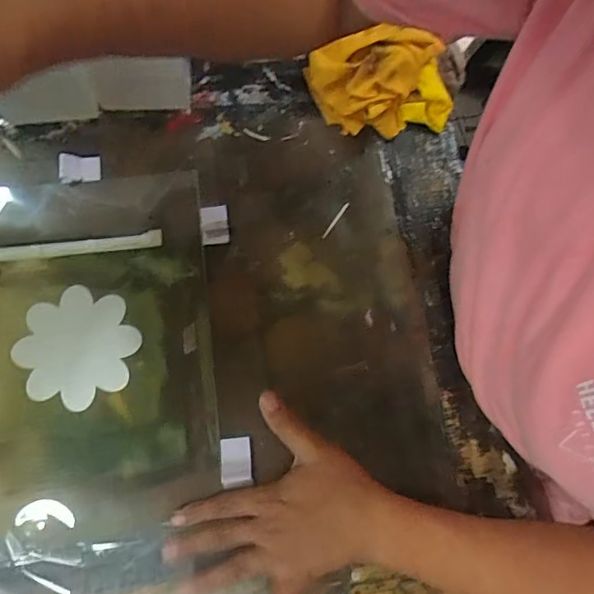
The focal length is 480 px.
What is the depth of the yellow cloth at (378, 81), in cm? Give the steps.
Endpoints: (305, 80), (443, 80)
Actual size ≈ 14.5 cm
Size in pixels = 443 - 305 = 138 px
Depth = focal length × actual size / size in pixels = 480 × 14.5 / 138 = 50.4 cm
